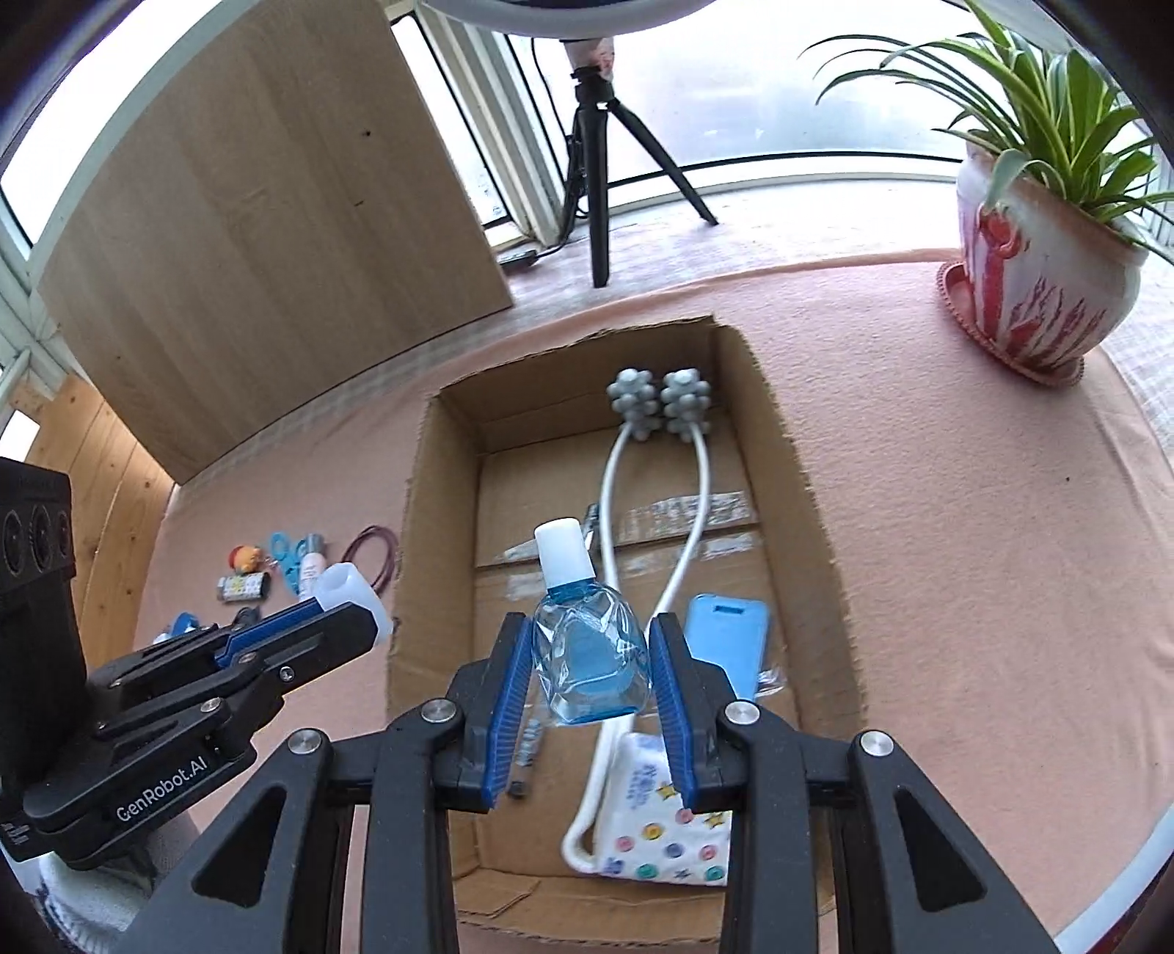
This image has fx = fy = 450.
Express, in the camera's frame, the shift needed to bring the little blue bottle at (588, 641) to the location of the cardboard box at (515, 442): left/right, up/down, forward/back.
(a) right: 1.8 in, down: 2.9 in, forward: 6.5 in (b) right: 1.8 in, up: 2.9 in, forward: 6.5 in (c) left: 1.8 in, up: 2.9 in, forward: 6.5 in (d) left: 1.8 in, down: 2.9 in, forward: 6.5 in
c
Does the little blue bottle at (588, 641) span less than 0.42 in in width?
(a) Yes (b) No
b
